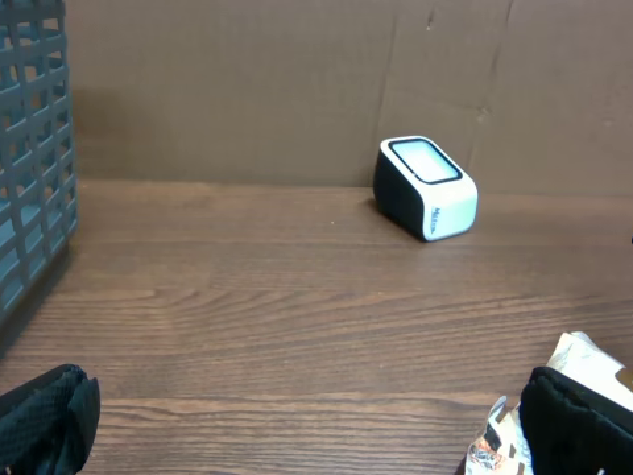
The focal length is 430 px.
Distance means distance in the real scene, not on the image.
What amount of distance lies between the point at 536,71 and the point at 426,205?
27.0cm

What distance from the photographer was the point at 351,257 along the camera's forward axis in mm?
469

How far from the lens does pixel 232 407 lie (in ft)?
0.944

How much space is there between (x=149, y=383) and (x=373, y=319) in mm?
192

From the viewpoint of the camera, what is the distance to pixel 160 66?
53.7 cm

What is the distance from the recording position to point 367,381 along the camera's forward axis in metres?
0.320

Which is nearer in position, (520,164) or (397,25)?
(397,25)

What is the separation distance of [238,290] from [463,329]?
20.6cm

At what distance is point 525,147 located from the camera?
63.8 cm

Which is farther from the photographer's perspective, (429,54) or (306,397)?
(429,54)

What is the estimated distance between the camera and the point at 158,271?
0.416 meters

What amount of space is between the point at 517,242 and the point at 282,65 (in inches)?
14.55

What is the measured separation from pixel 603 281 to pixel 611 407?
475mm

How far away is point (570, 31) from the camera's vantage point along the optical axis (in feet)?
1.852

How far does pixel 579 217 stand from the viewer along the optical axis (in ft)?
2.020

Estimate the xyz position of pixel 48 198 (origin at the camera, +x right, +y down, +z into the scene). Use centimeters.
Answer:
(-22.5, -3.3, 34.7)

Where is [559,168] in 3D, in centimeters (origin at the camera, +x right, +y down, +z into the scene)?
(36.6, -10.4, 65.9)

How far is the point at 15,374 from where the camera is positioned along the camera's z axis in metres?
0.290

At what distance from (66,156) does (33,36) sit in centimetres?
10.2

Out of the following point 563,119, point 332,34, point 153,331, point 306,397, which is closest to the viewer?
point 306,397

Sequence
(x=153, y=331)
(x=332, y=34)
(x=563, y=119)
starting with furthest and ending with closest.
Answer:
(x=563, y=119) > (x=332, y=34) > (x=153, y=331)

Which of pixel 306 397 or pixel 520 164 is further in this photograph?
pixel 520 164

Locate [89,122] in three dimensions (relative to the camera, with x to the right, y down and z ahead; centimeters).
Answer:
(-30.7, -15.6, 56.1)
